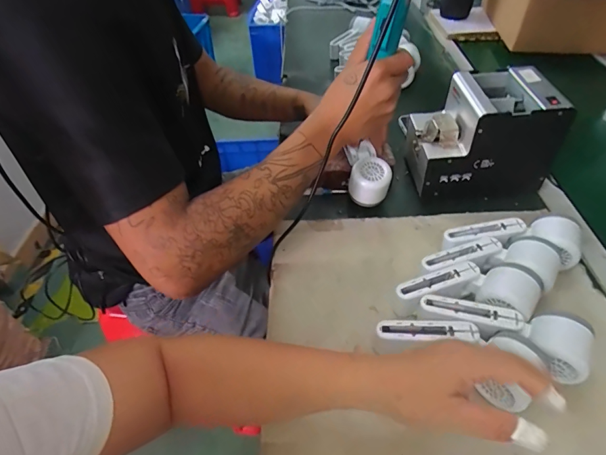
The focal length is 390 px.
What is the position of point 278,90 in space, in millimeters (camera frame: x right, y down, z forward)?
(-44, -246, 704)

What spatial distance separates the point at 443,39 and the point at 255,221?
0.868 metres

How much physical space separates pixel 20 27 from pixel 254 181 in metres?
0.268

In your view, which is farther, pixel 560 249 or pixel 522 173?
pixel 522 173

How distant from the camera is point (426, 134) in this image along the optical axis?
584mm

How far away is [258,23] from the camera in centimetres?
218.8

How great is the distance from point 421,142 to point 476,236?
16.8 cm

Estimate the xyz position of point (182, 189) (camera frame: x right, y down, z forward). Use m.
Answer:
(-0.131, -0.041, 0.426)

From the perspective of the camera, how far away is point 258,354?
319 millimetres

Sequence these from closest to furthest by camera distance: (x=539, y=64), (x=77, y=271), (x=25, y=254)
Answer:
(x=77, y=271) → (x=539, y=64) → (x=25, y=254)

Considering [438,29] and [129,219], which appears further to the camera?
[438,29]

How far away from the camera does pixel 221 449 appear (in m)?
1.015

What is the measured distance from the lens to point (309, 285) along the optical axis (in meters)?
0.516

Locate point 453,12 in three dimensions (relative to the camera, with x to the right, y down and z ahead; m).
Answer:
(0.416, -0.591, 1.080)

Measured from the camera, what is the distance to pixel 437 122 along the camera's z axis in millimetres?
569

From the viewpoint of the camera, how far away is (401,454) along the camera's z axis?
36.4 centimetres

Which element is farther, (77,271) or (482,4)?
(482,4)

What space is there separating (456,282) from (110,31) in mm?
485

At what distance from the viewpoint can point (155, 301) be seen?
68.1 centimetres

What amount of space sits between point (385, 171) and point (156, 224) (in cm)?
32.3

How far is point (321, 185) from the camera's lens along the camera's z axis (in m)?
0.619

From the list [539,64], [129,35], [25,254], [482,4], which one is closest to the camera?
[129,35]

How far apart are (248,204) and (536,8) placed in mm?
826
